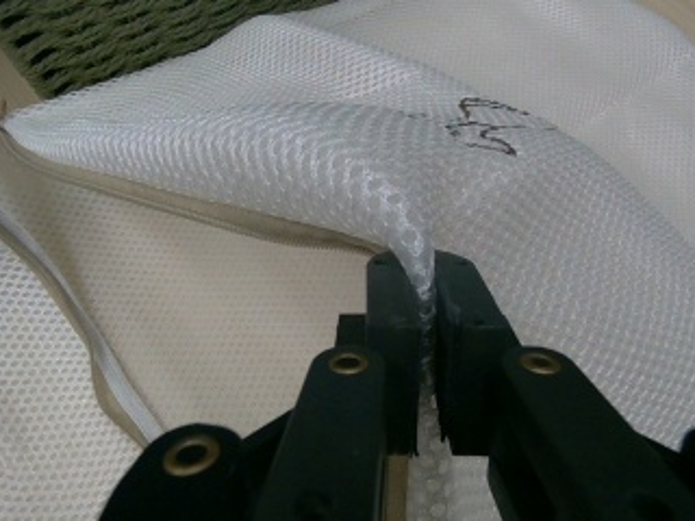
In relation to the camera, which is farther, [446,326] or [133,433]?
[133,433]

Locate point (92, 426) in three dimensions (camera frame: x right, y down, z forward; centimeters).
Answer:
(-11.1, 7.3, 21.2)

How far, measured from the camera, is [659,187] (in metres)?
0.270

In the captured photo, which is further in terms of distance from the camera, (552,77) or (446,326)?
(552,77)

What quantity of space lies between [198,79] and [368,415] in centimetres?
24.9

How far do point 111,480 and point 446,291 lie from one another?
0.185 m

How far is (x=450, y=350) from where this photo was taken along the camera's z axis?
0.257 ft

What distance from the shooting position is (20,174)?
0.251 m

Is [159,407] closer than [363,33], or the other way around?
[159,407]

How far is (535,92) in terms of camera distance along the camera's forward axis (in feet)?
0.976

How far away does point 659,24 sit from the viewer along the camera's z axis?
0.313 meters

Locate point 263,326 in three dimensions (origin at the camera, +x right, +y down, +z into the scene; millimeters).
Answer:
(-41, 33, 235)

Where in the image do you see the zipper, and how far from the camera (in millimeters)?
[57,283], 237 millimeters

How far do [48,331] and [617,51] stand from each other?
0.377 metres

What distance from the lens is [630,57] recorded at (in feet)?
1.004

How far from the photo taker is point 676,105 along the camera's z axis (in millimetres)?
291

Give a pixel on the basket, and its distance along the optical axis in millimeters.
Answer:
(111,33), 246 millimeters

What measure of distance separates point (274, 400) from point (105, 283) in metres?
0.104

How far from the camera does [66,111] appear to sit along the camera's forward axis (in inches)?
9.64
